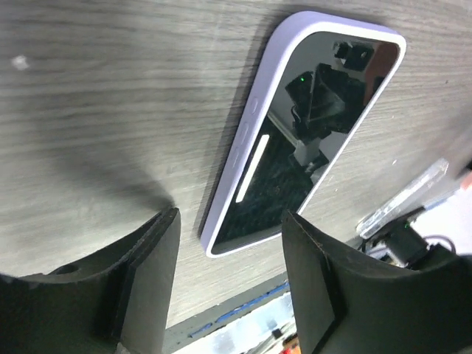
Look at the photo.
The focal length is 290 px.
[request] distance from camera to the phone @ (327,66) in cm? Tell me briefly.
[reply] Roughly 11.5 centimeters from the viewpoint.
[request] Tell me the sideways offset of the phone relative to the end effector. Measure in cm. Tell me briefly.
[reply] Estimate: 4.0 centimeters right.
